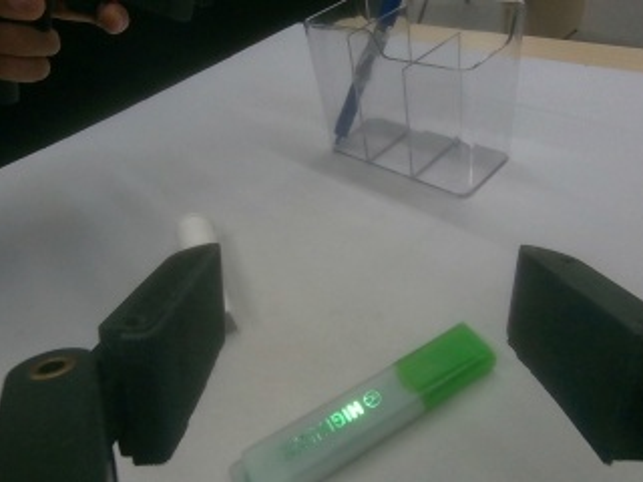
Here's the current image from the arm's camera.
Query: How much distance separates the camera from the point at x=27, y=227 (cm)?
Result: Around 36.4 centimeters.
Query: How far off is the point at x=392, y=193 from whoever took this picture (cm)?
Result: About 30.2 centimeters from the camera.
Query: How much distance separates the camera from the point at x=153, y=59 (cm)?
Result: 58.9 centimeters, roughly.
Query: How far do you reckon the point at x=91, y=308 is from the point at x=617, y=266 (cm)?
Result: roughly 30.5 centimeters
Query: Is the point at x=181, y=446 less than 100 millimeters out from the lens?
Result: No
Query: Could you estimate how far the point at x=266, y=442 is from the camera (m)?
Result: 0.176 meters from the camera.
